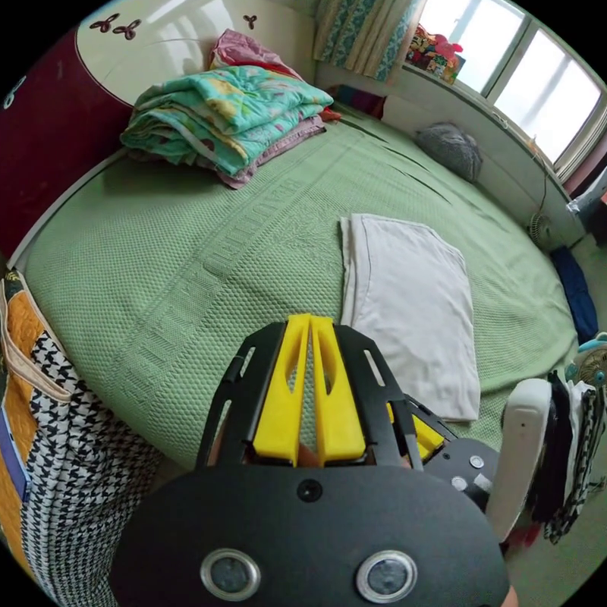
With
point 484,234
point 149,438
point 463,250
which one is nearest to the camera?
point 149,438

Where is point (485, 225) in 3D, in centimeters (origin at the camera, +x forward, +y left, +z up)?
(70.0, -79.4, 37.3)

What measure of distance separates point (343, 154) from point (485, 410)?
84.1 centimetres

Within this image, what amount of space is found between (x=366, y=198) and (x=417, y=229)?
15.3cm

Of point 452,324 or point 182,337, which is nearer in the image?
point 182,337

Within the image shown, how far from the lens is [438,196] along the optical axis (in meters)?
0.653

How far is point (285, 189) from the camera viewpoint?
0.462 meters

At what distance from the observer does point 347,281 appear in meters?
0.344

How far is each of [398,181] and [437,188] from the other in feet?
0.779

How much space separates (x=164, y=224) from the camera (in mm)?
351

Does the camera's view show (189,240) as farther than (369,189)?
No

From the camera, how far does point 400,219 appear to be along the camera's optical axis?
0.491 meters

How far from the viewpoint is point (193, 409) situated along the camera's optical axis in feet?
0.758

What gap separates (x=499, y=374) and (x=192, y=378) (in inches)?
23.28

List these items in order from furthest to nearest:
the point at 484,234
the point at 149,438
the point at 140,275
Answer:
the point at 484,234 > the point at 140,275 > the point at 149,438

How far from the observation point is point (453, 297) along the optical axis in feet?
1.262

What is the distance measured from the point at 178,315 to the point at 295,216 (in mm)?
287

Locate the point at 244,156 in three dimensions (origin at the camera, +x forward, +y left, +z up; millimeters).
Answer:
(395, 127, 318)

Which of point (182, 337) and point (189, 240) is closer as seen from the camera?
point (182, 337)

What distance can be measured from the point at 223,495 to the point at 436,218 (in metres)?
0.739

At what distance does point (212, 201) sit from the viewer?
1.331 ft

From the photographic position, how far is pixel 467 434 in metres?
0.264

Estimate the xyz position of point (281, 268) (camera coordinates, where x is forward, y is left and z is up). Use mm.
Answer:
(346, 35, 58)
